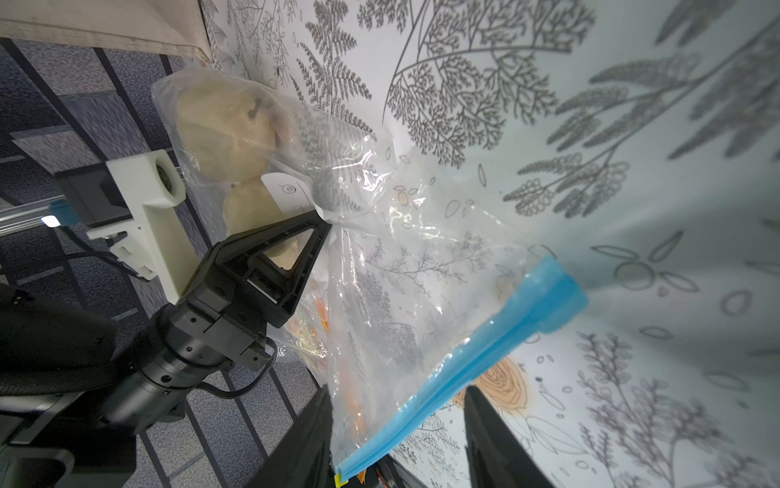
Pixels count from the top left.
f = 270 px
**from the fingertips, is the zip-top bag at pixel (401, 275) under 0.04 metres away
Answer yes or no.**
no

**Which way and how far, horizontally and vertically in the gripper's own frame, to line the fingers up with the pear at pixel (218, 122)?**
left: 0.135 metres, then up: 0.074 metres

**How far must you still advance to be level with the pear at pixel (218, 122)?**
0.160 metres

